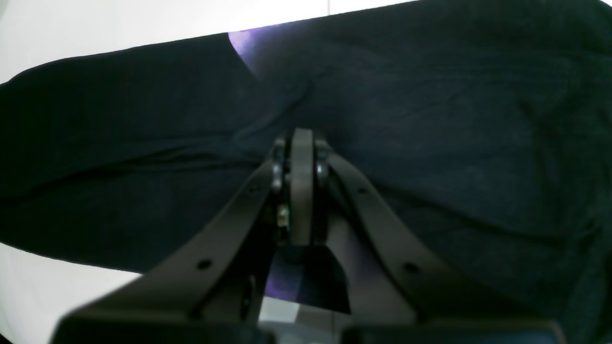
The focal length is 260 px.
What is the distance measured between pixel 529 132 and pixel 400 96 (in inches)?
3.11

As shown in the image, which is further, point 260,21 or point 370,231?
point 260,21

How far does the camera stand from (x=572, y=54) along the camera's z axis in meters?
0.15

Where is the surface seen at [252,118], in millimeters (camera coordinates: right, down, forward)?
(-36, -36, 175)

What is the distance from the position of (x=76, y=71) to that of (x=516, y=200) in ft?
1.13

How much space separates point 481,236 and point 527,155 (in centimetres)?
5.6

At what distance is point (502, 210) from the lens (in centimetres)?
15.8

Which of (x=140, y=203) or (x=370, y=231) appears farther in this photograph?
(x=140, y=203)

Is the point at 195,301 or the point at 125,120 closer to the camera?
the point at 195,301

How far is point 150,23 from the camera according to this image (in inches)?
8.48

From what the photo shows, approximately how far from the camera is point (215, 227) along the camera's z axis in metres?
0.07

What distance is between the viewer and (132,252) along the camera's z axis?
191mm

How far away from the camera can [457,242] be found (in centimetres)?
16.1

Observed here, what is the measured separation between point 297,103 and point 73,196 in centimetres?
19.3

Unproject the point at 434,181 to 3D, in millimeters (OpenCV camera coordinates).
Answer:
(81, 6, 167)

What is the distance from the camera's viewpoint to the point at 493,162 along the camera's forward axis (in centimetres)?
16.2

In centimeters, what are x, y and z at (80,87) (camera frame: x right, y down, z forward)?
(-19.1, -7.2, 21.9)

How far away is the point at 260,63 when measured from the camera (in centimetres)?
18.8

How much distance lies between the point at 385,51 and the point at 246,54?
0.323 feet

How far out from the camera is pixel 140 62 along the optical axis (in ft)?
0.68

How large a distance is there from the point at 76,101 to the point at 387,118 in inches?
9.96
